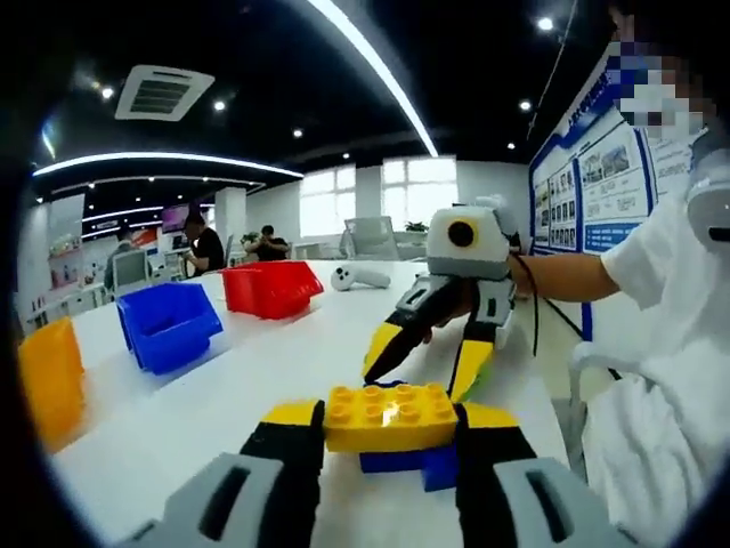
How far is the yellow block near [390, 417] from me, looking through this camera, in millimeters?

102 mm from the camera.

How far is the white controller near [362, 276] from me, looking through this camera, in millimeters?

535 mm from the camera.

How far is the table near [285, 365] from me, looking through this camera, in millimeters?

217 mm from the camera.

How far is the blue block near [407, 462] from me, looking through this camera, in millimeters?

102 mm from the camera.

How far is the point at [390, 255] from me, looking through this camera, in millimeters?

1710 mm from the camera.

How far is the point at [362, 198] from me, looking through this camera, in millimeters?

4998 mm from the camera.

